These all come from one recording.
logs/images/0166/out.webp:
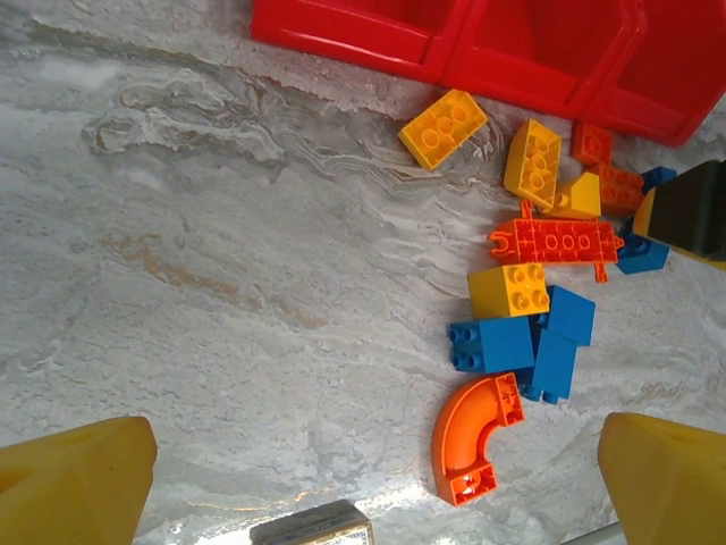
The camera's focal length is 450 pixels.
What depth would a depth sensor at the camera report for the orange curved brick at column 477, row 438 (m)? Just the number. 0.278
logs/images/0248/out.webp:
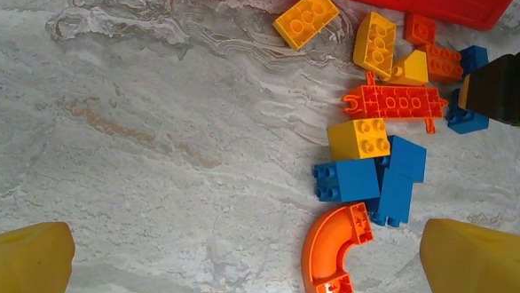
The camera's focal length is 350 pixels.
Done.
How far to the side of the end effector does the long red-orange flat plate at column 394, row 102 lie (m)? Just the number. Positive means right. +0.139
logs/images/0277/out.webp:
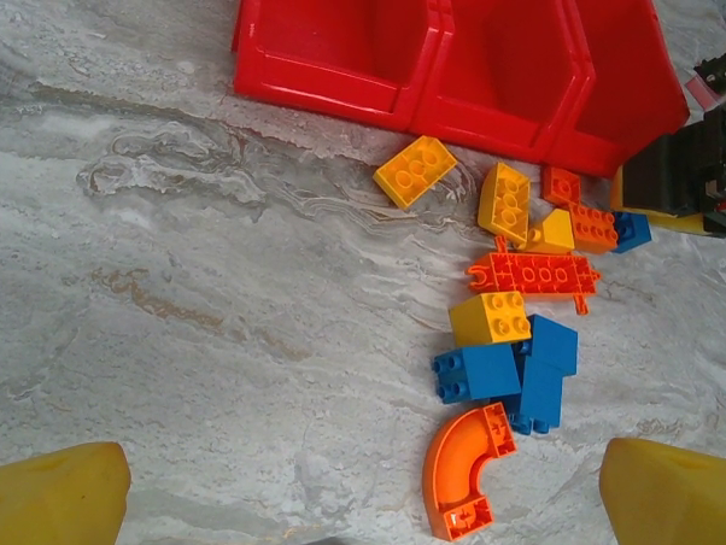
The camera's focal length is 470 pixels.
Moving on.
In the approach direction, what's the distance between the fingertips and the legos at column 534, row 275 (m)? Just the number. 0.248
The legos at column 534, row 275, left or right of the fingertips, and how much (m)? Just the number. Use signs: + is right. +0.127
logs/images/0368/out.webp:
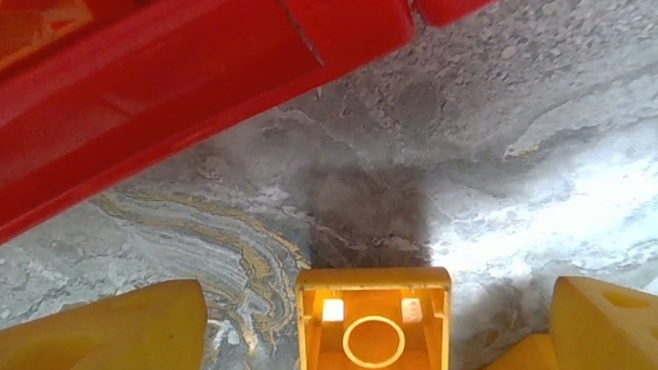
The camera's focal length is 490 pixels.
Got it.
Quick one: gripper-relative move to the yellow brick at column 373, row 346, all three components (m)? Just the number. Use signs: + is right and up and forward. +0.000, -0.017, +0.005
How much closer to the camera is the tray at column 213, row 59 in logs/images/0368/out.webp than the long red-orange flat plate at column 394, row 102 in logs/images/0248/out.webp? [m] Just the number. 0.253
